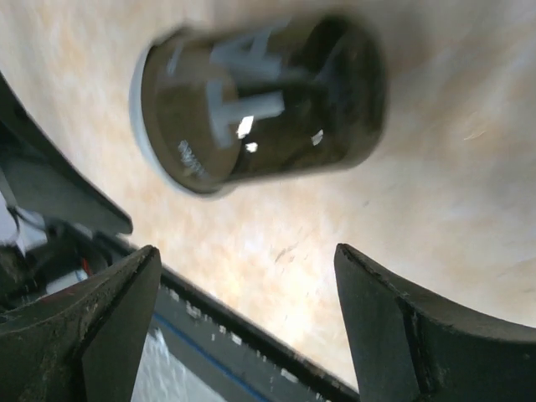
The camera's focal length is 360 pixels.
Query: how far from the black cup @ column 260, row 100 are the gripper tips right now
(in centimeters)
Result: Roughly 6.1 centimeters.
